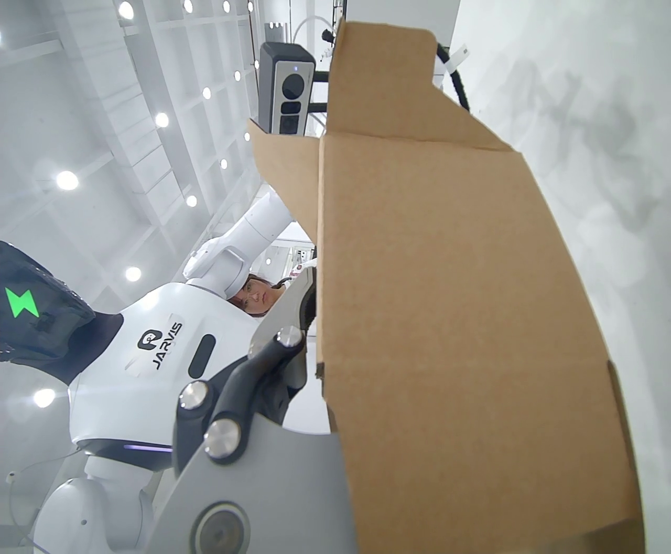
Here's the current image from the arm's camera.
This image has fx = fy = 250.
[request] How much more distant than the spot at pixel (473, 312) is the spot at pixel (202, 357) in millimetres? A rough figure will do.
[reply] 317 millimeters
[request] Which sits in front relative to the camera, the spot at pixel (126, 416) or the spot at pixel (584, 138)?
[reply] the spot at pixel (584, 138)
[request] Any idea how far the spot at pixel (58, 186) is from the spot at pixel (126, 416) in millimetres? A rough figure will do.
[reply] 4723 millimeters
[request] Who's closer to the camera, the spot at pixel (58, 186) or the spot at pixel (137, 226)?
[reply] the spot at pixel (58, 186)
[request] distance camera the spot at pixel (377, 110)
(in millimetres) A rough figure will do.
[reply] 87 millimeters
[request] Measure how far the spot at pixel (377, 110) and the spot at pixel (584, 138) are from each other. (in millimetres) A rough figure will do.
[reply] 220 millimeters
